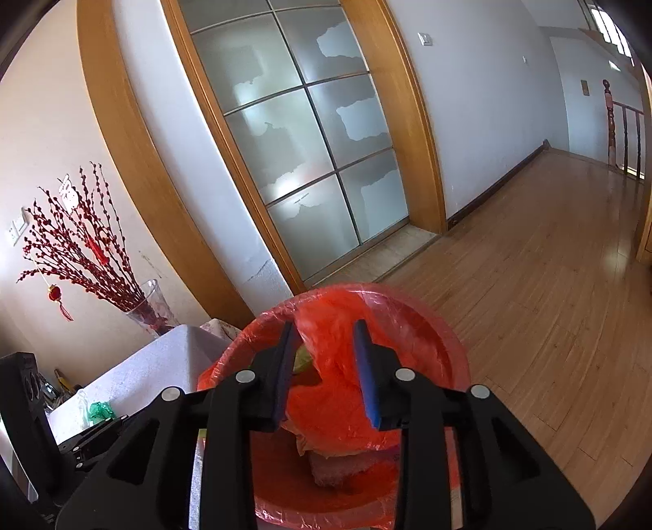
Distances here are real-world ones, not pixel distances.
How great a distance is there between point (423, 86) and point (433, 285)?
1.079 meters

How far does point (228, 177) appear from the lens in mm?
817

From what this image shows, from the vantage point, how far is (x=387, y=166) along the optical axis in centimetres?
145.1

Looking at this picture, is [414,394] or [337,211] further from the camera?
[337,211]

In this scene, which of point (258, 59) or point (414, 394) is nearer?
point (414, 394)

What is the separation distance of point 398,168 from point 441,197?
0.339 meters

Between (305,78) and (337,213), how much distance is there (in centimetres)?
79.2

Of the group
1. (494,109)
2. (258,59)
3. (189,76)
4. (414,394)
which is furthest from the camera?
(494,109)

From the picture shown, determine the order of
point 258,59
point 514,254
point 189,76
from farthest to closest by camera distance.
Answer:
point 514,254 → point 258,59 → point 189,76

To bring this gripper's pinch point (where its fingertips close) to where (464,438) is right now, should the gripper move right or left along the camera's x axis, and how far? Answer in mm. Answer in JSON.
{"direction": "right", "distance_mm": 42}

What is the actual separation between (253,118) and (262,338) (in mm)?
1089

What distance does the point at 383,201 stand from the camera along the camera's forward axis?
1.545 metres

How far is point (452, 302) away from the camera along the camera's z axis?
1.061 m

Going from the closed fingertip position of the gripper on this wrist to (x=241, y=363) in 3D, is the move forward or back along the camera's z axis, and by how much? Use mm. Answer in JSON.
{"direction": "forward", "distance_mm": 163}

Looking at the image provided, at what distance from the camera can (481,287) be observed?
3.470ft

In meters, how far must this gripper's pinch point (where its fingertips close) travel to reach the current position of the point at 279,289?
0.982

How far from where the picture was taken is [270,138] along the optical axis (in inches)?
43.10

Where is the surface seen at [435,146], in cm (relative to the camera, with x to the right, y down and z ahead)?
(62.1, -66.7, 120.7)

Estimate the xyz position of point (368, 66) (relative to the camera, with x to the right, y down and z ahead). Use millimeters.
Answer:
(251, -1157, 1111)

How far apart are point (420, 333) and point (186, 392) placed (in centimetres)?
30.3

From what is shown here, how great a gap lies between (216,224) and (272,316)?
26.19 inches

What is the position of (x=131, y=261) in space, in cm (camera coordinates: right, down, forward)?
(-73.1, -1.3, 73.8)

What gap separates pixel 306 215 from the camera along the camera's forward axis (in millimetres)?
1350

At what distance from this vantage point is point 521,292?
925mm

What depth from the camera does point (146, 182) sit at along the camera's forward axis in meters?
0.662

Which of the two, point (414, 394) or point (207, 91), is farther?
point (207, 91)

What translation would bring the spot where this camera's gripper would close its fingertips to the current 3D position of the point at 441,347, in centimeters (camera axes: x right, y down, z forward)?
(10.7, 4.0, 7.9)
